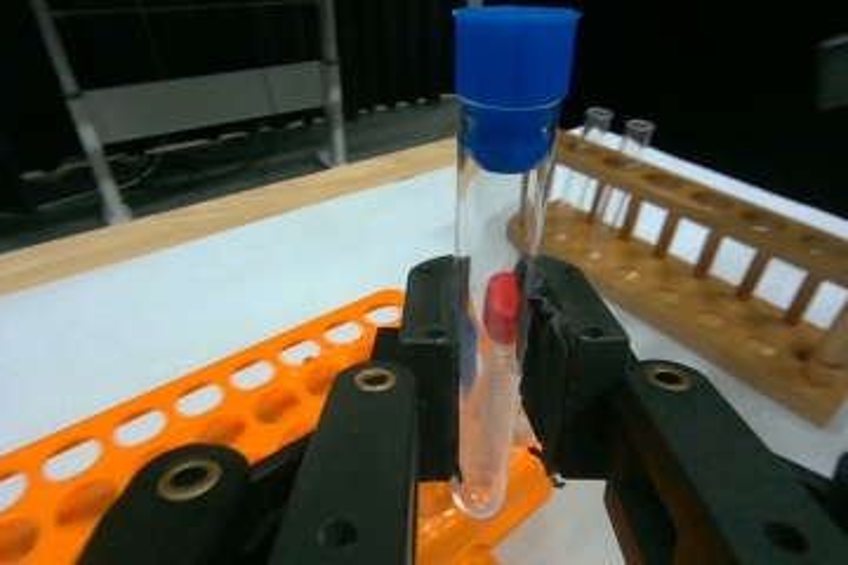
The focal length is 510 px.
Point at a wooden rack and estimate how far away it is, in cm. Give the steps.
Pixel: (802, 361)
Edge pixels: (692, 348), (750, 203)
Size in the image = sqrt((750 - 692)^2 + (348 - 203)^2) = 156 px
True size: about 8.9 cm
Distance from the camera = focal length * true size / size in the image = 510 * 8.9 / 156 = 29.1 cm
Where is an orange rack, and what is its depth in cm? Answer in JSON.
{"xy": [29, 502], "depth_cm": 16.7}
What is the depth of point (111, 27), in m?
1.524
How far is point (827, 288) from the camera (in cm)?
37.0
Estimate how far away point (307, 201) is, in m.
0.482
